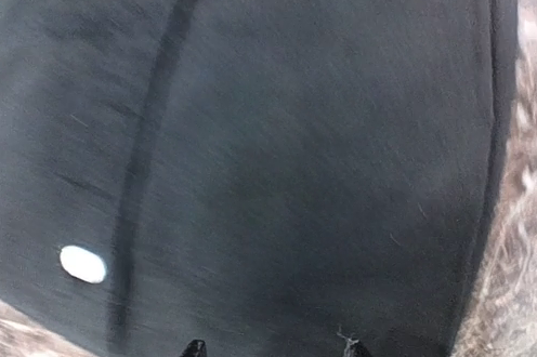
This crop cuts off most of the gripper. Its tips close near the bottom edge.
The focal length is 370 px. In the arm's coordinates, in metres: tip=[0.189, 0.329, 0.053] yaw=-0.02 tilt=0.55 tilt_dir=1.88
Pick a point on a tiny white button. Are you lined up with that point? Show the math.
Tiny white button: pixel (82, 264)
Going straight down, the gripper lands at: (293, 320)
Gap right in the picture ≈ -0.092 m
Gap up in the picture ≈ 0.014 m
Picture right, in the arm's axes = (cos(yaw), sin(yaw)) = (cos(-0.02), sin(-0.02)) = (1.000, -0.020)
Picture up, in the arm's axes = (-sin(yaw), cos(yaw)) = (0.020, 1.000)
Move = gap right × picture right + gap up × picture up = -0.092 × (1.000, -0.020) + 0.014 × (0.020, 1.000) = (-0.092, 0.016) m
Target = tip + move = (0.189, 0.329) + (-0.092, 0.016) = (0.097, 0.345) m
Length of the move = √((-0.092)² + 0.016²) = 0.093 m
Lined up (within 0.02 m)? 0.093 ≥ 0.02, so no
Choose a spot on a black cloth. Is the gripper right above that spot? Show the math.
Black cloth: pixel (244, 103)
Going straight down, the gripper lands at: (293, 320)
Gap right in the picture ≈ -0.017 m
Gap up in the picture ≈ 0.078 m
Picture right, in the arm's axes = (cos(yaw), sin(yaw)) = (cos(-0.02), sin(-0.02)) = (1.000, -0.020)
Picture up, in the arm's axes = (-sin(yaw), cos(yaw)) = (0.020, 1.000)
Move = gap right × picture right + gap up × picture up = -0.017 × (1.000, -0.020) + 0.078 × (0.020, 1.000) = (-0.015, 0.078) m
Target = tip + move = (0.189, 0.329) + (-0.015, 0.078) = (0.174, 0.407) m
Length of the move = √((-0.015)² + 0.078²) = 0.079 m
Lined up (within 0.02 m)? 0.079 ≥ 0.02, so no
